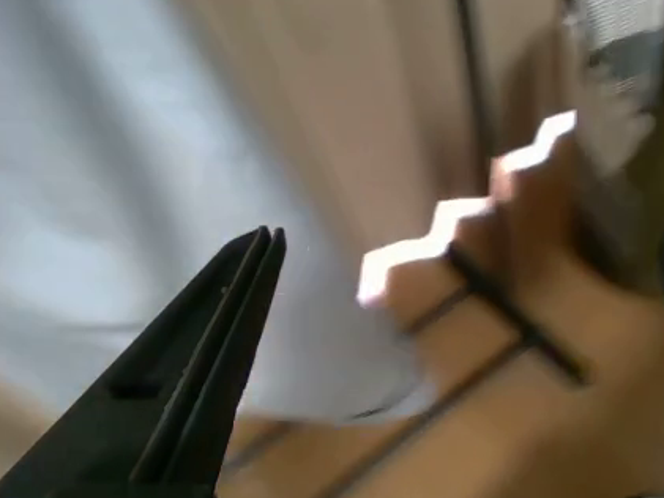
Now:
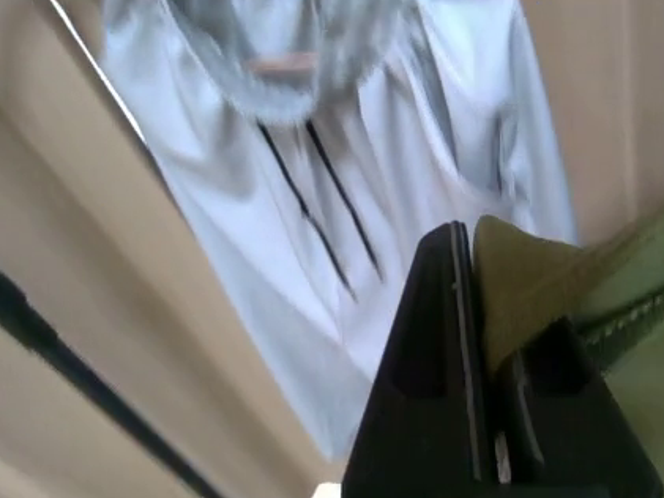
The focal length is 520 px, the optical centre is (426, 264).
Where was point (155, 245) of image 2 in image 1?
out of view
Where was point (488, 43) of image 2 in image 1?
out of view
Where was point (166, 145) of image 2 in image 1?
out of view
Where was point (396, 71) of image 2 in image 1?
out of view
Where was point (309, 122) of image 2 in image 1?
out of view
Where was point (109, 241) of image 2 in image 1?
out of view
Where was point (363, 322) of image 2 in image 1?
[6, 233]
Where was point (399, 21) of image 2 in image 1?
out of view
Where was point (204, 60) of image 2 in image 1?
out of view
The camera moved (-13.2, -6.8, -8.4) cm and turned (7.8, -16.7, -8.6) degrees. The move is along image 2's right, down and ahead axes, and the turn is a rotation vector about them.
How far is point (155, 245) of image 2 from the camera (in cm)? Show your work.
Same point in image 1: out of view, so can't triangulate
Depth ≈ 71.5 cm
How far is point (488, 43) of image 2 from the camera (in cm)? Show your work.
Same point in image 1: out of view, so can't triangulate
Depth ≈ 29.6 cm
